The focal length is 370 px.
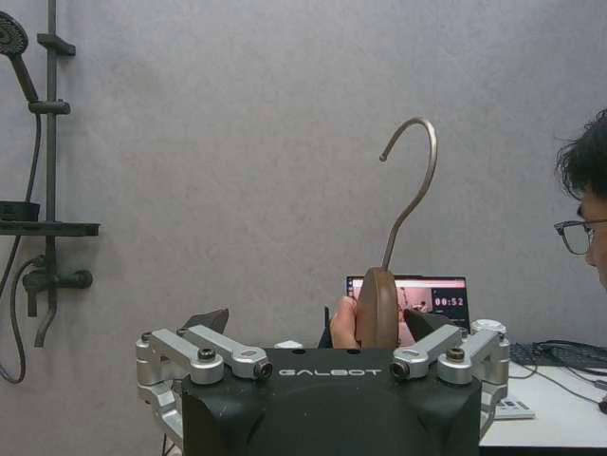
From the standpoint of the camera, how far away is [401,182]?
1.19 meters

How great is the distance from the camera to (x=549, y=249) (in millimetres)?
1197

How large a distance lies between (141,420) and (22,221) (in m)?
0.71

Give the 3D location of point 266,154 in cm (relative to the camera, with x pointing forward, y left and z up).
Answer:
(117.6, 10.7, 24.1)

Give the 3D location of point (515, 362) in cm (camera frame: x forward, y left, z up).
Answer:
(108.3, -63.1, -38.6)

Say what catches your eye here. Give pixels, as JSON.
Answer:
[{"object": "metal hook", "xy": [432, 161]}, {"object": "wooden hanger", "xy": [378, 308]}]

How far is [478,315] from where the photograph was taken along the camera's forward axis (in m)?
1.21

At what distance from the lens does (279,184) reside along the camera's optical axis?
1.18 metres

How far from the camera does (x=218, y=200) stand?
3.870 ft

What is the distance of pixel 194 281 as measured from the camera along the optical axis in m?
1.19

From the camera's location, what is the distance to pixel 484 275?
1.20 meters

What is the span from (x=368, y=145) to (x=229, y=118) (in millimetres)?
449

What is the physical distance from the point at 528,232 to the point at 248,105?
38.74 inches

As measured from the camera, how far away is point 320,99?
1.17 meters

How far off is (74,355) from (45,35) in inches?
38.35
